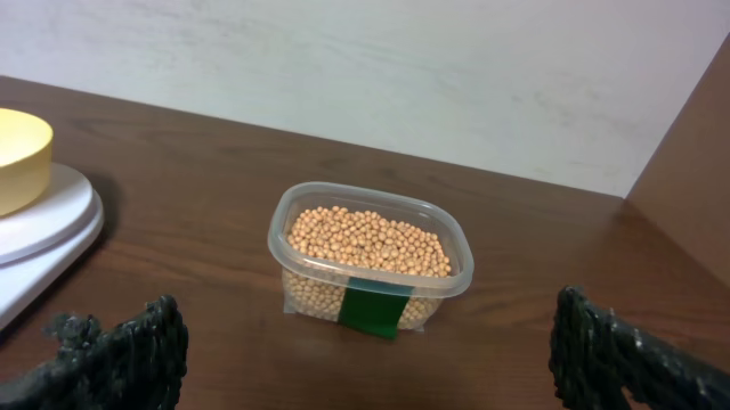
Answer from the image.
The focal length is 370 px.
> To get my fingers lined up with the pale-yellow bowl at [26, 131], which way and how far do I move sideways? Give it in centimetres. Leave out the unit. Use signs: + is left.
+27.8
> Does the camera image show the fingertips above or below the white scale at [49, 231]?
Below
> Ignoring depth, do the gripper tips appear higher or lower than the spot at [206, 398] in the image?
Higher
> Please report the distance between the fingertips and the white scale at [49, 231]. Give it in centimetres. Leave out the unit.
29.2
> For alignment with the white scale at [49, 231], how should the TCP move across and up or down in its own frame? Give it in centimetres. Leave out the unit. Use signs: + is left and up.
[+23.3, -6.1]
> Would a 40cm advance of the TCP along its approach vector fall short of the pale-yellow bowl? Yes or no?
No
